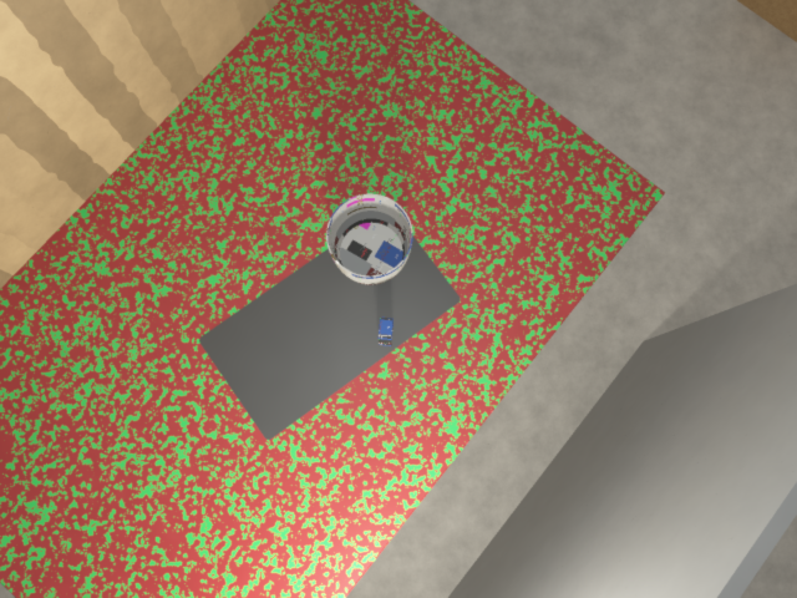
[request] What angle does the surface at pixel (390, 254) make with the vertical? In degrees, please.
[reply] 90°.
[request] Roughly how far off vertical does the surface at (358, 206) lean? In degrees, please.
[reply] 4°.
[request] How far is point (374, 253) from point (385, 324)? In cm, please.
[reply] 16.7 centimeters.
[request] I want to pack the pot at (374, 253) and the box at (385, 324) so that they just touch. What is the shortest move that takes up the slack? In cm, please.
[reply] 6.2 centimeters.
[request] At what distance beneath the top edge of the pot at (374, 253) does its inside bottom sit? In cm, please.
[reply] 11.2 centimeters.
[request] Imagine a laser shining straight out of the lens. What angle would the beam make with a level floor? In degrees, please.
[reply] 79°.
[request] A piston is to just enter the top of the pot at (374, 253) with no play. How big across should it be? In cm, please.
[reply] 13.8 centimeters.
